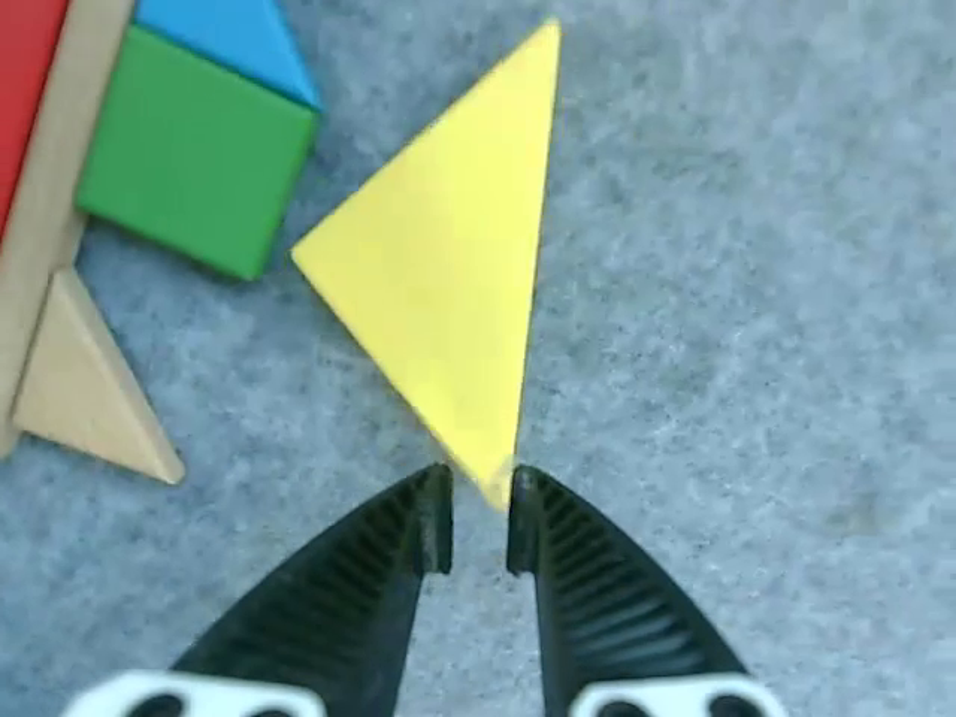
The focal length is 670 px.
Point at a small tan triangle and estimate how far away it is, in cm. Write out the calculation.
Position in the image: (82, 389)
Opposite edges: (19, 430), (129, 369)
Apparent size = √((129 - 19)² + (430 - 369)²) = 126 px
Real size ≈ 2.5 cm
Depth = focal length × real size / apparent size = 670 × 2.5 / 126 = 13.3 cm
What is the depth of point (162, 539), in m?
0.15
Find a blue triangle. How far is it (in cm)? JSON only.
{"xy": [224, 39], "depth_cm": 12.2}
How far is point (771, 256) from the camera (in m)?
0.15
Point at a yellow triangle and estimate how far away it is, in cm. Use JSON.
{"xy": [439, 262], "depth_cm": 13.4}
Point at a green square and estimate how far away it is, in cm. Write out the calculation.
Position in the image: (196, 148)
Opposite edges: (155, 240), (229, 72)
Apparent size = √((229 - 155)² + (240 - 72)²) = 184 px
Real size ≈ 3.5 cm
Depth = focal length × real size / apparent size = 670 × 3.5 / 184 = 12.7 cm
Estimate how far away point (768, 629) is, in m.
0.17
